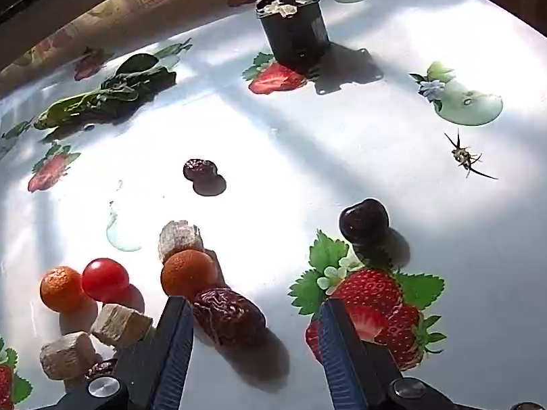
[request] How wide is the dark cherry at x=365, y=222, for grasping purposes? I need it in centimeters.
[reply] 2.7cm.
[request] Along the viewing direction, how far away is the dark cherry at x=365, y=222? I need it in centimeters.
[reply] 21.2cm.
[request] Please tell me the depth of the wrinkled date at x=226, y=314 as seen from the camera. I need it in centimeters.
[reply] 19.8cm.
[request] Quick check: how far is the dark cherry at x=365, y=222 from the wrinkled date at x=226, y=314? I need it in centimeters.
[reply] 8.6cm.
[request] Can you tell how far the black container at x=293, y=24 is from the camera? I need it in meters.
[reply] 0.349m.
